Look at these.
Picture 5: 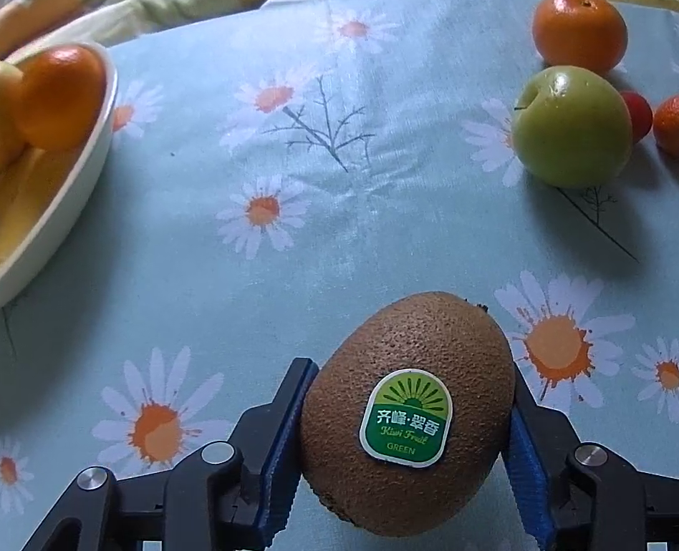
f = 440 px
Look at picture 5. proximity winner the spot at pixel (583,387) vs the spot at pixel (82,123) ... The spot at pixel (583,387)
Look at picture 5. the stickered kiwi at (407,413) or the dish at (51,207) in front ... The stickered kiwi
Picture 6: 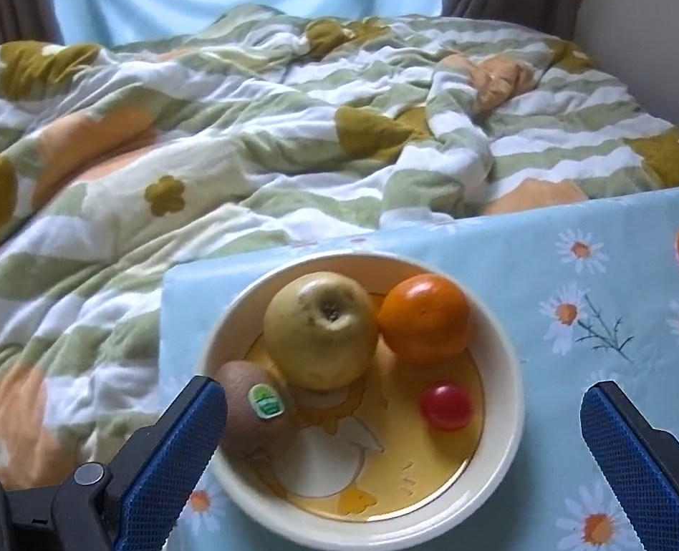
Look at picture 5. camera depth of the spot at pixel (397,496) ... 84 millimeters
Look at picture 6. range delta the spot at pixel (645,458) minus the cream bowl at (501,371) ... -191 millimeters
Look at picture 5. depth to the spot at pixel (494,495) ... 128 millimeters
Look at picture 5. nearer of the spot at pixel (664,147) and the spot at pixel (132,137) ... The spot at pixel (664,147)
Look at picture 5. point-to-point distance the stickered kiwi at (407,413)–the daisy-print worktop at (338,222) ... 107 millimeters
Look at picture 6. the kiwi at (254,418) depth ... 230 millimeters
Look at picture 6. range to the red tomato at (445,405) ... 245 millimeters
